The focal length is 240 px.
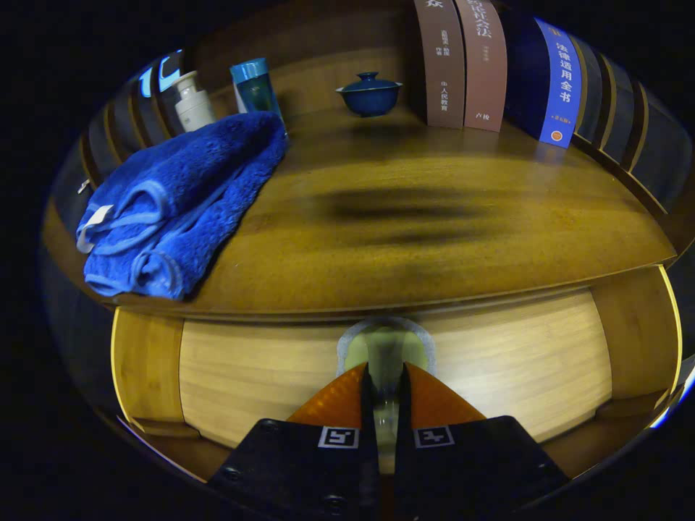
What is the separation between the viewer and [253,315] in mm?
105

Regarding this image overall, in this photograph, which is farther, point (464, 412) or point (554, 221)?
point (554, 221)

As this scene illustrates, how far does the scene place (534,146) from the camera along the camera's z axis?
0.480 ft

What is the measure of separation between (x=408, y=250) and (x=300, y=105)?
34.7 cm

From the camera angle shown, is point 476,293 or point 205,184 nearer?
point 476,293

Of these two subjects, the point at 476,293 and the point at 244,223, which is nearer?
the point at 476,293

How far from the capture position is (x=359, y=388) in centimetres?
8.8

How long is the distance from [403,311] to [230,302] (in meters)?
0.085

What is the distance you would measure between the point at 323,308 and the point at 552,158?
0.760 feet

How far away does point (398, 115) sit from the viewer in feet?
0.709

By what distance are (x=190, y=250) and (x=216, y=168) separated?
0.181 feet

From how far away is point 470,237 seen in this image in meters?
0.102

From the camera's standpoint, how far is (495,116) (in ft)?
0.497

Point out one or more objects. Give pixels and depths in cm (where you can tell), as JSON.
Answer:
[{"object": "blue book", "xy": [556, 87]}, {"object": "black-and-white square sign", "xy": [339, 437], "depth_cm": 5.4}, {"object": "drawer handle", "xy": [386, 347]}, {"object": "brown book", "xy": [441, 69]}, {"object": "countertop", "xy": [426, 217], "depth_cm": 11.5}]

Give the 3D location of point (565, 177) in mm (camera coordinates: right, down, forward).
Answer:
(166, -80, 116)

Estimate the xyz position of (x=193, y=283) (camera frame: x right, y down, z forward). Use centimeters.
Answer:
(-8.5, 1.3, 10.9)

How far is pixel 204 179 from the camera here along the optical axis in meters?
0.109

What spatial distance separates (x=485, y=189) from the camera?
12.1 centimetres
